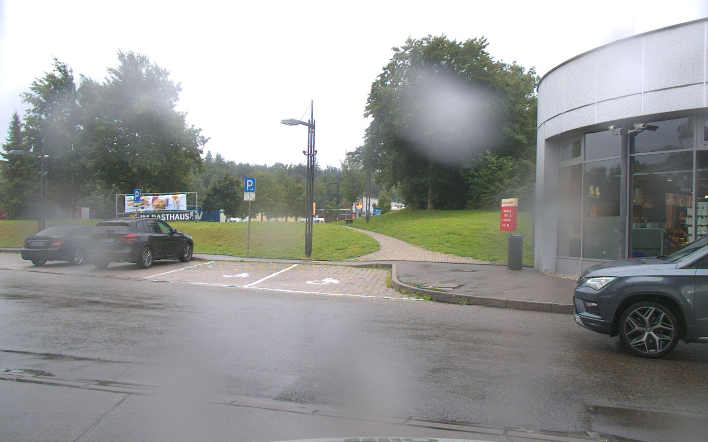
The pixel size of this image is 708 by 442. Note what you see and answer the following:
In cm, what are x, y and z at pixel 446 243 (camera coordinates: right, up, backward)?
(389, -111, -2684)

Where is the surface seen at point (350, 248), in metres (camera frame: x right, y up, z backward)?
(-0.38, -1.24, -24.85)

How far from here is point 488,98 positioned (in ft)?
136

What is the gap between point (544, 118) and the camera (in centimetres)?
1690

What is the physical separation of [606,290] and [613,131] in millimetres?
7947

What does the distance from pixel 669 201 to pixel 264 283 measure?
13.5m

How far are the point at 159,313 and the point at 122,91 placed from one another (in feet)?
155

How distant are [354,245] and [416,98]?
2090 cm

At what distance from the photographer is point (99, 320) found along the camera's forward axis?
9.09 m

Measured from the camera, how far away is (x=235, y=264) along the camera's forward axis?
69.0 ft

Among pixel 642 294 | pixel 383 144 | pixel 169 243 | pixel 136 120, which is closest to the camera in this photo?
pixel 642 294

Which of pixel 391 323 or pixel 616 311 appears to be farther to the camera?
pixel 391 323

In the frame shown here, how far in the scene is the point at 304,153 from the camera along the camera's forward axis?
23.3m

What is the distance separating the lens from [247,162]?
25.1 m

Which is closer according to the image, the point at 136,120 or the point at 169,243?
the point at 169,243

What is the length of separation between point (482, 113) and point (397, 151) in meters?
9.78

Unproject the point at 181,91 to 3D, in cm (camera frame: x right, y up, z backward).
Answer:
(-1648, 1106, -5497)

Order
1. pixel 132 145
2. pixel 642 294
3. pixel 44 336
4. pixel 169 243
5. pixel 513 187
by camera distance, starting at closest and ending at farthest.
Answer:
pixel 642 294, pixel 44 336, pixel 169 243, pixel 513 187, pixel 132 145

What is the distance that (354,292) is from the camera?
13.3 metres

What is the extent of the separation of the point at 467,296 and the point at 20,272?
14544 mm

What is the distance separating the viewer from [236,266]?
67.9ft

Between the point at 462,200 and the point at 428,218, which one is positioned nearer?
the point at 428,218

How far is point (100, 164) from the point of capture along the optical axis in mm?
49503
